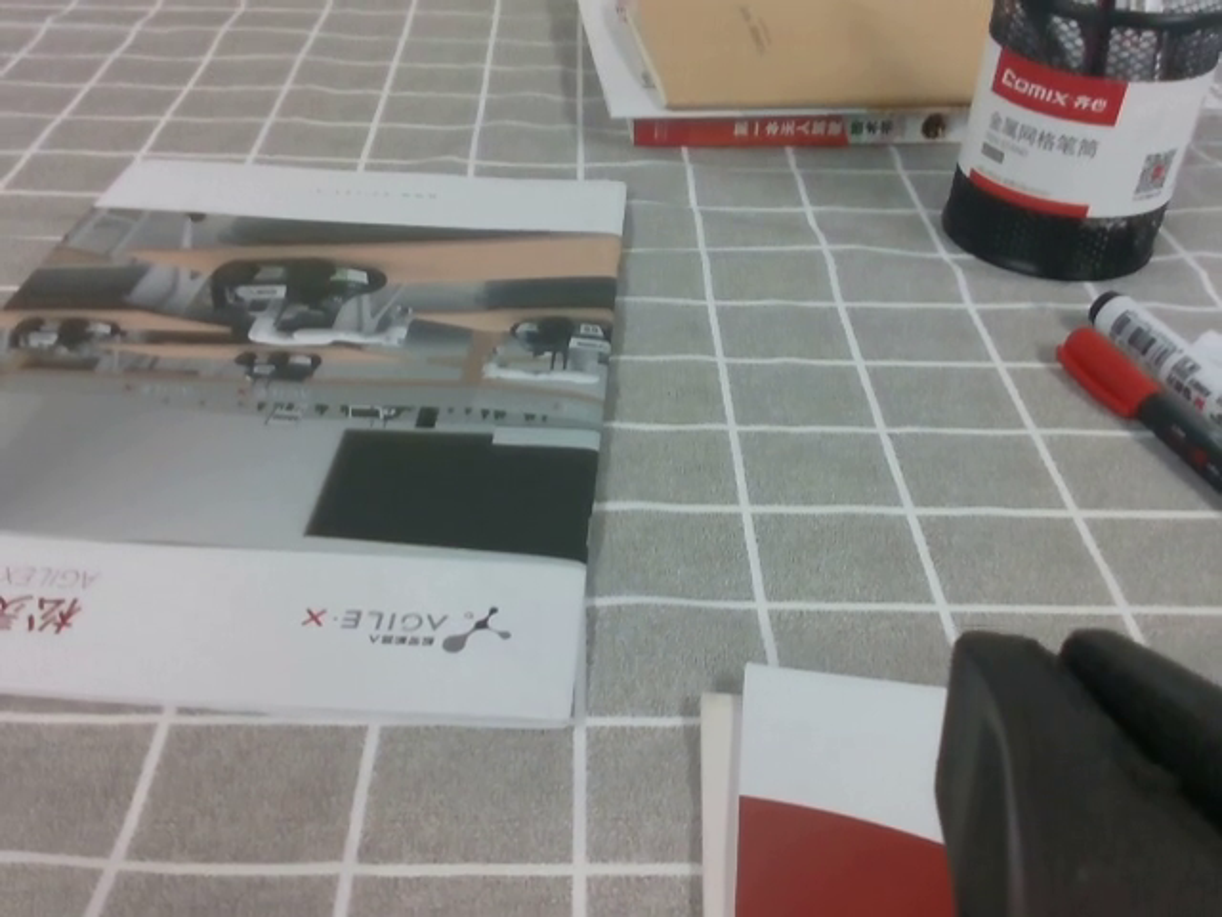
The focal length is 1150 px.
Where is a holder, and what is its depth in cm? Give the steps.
Position in the image: (1079, 134)
Endpoints: (973, 101), (1183, 152)
Size in the image = √((1183 - 973)² + (152 - 101)²) = 216 px
Physical size ≈ 7.6 cm
Distance from the camera = focal length · physical size / size in the image = 1150 · 7.6 / 216 = 40.5 cm
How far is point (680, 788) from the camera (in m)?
0.262
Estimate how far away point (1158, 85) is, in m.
0.396
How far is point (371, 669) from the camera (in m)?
0.285
